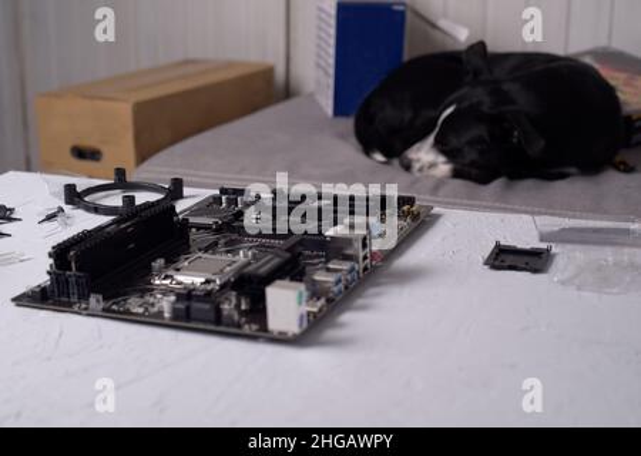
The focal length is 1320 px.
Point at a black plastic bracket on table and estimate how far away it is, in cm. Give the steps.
Location: (120, 185)
Endpoints: (64, 198), (183, 188)
Size in pixels = sqrt((183 - 64)**2 + (198 - 188)**2) = 119 px
Actual size ~ 11.3 cm
Depth = focal length * actual size / size in pixels = 1320 * 11.3 / 119 = 125.3 cm
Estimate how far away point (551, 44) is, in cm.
213.1
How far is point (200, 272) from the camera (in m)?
1.019
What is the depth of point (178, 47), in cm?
238.0
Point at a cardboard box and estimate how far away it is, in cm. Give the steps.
Location: (144, 114)
Endpoints: (42, 143), (272, 77)
Size in pixels = sqrt((272 - 42)**2 + (143 - 77)**2) = 239 px
Actual size ~ 34.5 cm
Depth = focal length * actual size / size in pixels = 1320 * 34.5 / 239 = 190.5 cm
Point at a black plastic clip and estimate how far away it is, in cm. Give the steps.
Location: (519, 258)
Endpoints: (487, 258), (550, 260)
Size in pixels = sqrt((550 - 487)**2 + (260 - 258)**2) = 63 px
Actual size ~ 5.2 cm
Depth = focal length * actual size / size in pixels = 1320 * 5.2 / 63 = 109.0 cm
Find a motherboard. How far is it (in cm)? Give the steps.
Location: (225, 262)
Endpoints: (14, 299), (428, 214)
Size in pixels = sqrt((428 - 14)**2 + (299 - 214)**2) = 423 px
Actual size ~ 32.7 cm
Depth = focal length * actual size / size in pixels = 1320 * 32.7 / 423 = 102.0 cm
